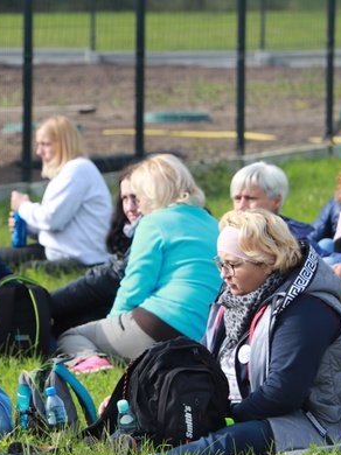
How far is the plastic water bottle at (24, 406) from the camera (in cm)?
1242.2
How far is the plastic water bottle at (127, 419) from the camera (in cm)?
1136.7
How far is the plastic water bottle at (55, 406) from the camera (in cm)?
1206.2
